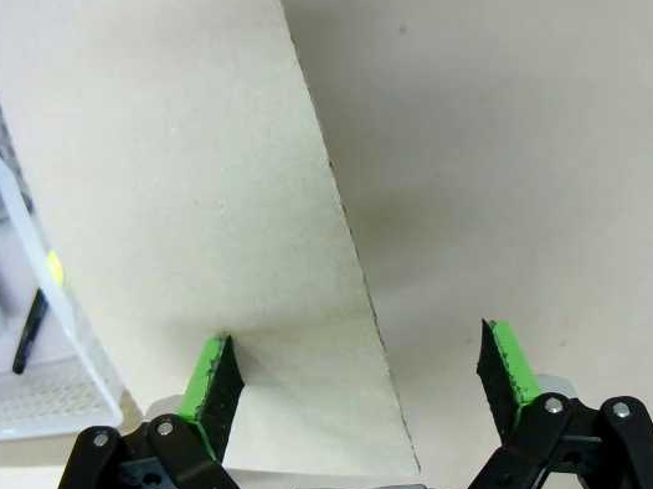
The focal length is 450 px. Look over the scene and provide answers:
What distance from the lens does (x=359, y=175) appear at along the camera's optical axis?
257 mm

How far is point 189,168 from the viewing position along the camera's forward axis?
4.68 inches

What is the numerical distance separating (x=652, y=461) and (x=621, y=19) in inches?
11.06

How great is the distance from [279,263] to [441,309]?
19.0 centimetres

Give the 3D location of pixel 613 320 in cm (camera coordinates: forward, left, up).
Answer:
(30.5, -22.8, -6.2)

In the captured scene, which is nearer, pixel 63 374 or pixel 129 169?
pixel 129 169

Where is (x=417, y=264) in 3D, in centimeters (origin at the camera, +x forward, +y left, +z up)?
(27.8, -5.7, -1.3)

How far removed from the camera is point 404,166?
25.7 centimetres

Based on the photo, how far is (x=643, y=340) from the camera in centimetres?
31.5

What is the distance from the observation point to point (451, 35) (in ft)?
0.758

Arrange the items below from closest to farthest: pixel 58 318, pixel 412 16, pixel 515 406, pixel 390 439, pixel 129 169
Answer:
pixel 515 406 → pixel 129 169 → pixel 390 439 → pixel 412 16 → pixel 58 318

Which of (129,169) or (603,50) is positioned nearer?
(129,169)

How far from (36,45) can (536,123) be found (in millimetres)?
261

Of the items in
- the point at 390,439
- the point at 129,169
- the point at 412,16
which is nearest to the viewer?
the point at 129,169

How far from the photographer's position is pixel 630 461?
6.9cm

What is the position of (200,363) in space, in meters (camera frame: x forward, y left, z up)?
(0.126, 0.037, -0.035)

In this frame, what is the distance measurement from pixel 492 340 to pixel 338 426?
0.064 metres

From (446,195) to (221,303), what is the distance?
0.563 feet

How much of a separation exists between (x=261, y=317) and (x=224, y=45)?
0.079 m

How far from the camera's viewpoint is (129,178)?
123mm

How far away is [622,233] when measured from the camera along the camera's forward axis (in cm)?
27.8

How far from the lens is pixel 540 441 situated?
8.0 cm

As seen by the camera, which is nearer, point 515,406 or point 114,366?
point 515,406
